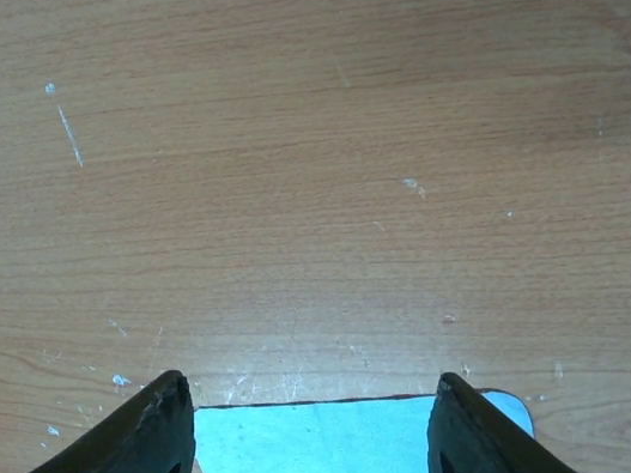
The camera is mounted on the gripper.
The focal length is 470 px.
Given the point at (553, 129) and the point at (152, 407), return the one closer to the camera. Tell me briefly.
Answer:
It's the point at (152, 407).
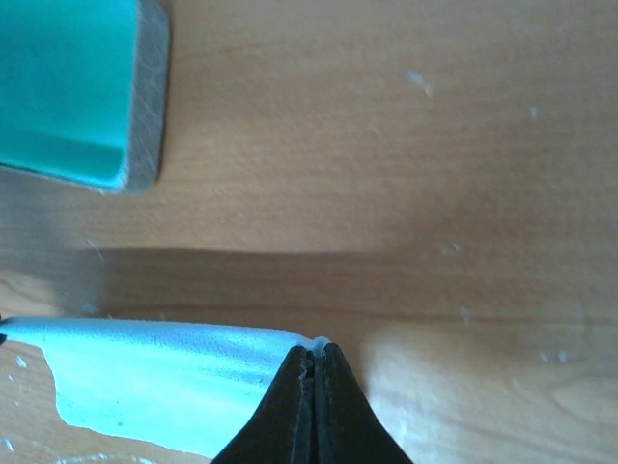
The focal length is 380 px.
Given the point at (379, 228) and the point at (275, 392), return the one closer to the camera. Tell me briefly.
Answer:
It's the point at (275, 392).
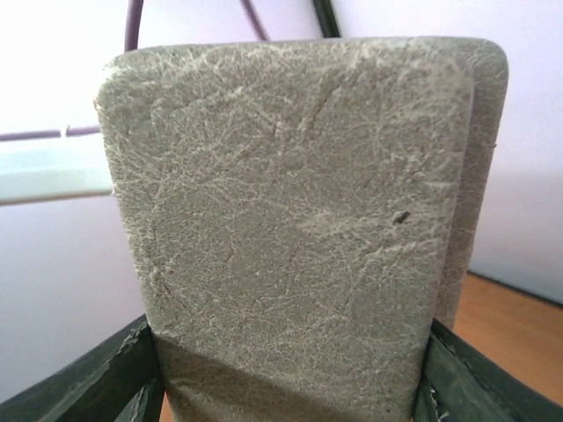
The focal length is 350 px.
Given the point at (231, 15) and the point at (96, 147), return the one closer to the camera. Tell me briefly.
Answer:
It's the point at (96, 147).
